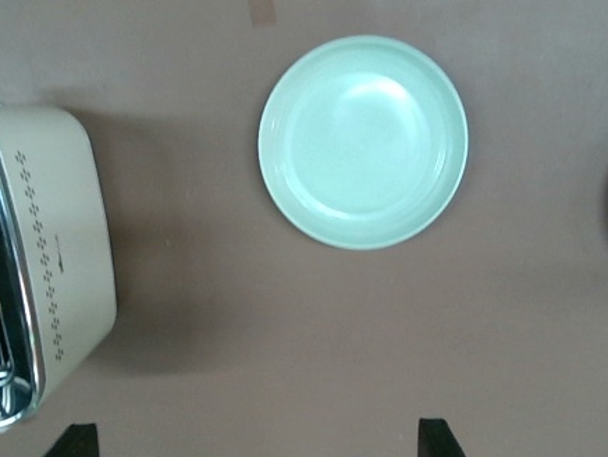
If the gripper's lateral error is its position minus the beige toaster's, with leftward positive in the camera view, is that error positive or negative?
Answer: Negative
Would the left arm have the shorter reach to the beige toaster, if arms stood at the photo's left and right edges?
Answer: Yes
